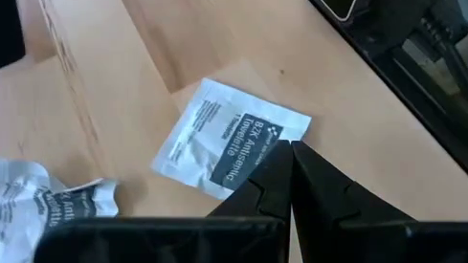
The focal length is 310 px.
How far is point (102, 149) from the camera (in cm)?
14.4
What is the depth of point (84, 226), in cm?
3.5
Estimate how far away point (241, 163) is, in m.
0.137
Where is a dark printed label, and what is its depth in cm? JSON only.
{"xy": [256, 133], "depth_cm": 14.3}
